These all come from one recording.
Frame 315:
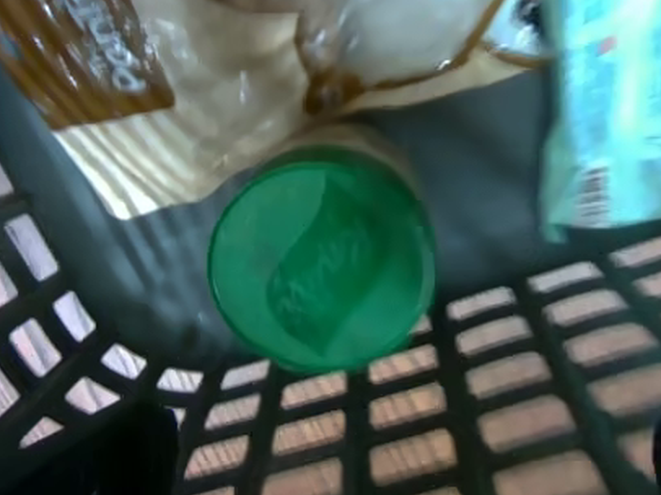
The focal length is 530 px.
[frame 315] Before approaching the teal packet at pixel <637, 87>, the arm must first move 8.4cm right and 3.6cm up.
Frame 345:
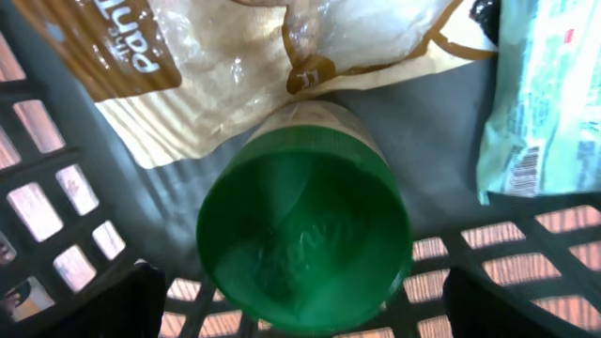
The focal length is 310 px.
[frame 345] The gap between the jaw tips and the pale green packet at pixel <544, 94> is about 12.5cm.
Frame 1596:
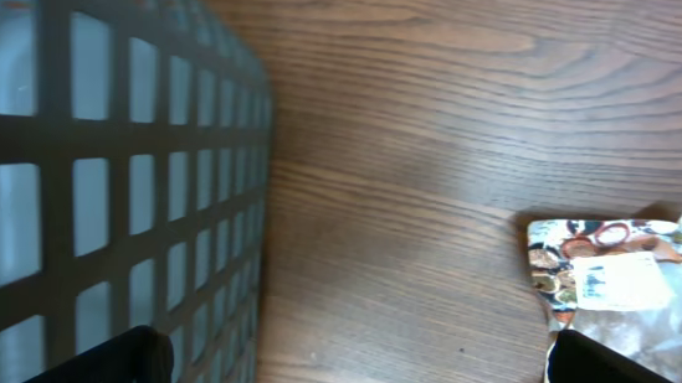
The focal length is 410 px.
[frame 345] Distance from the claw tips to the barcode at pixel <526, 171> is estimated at 12.1cm.
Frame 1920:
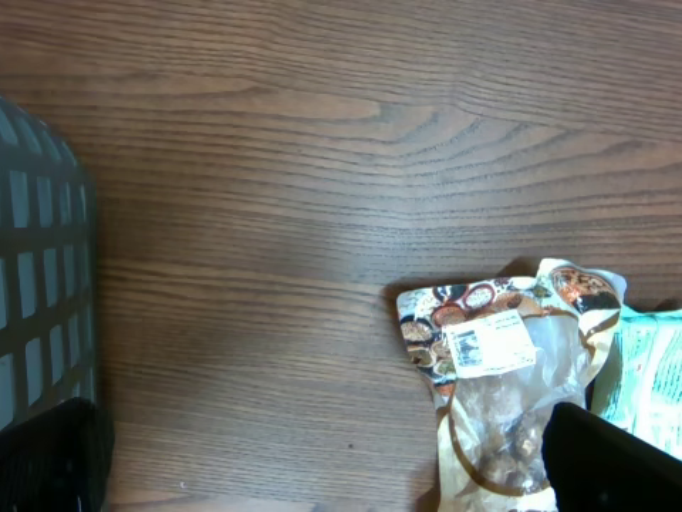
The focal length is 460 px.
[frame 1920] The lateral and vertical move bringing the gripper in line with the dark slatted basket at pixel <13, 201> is 12.9cm left and 1.0cm up.
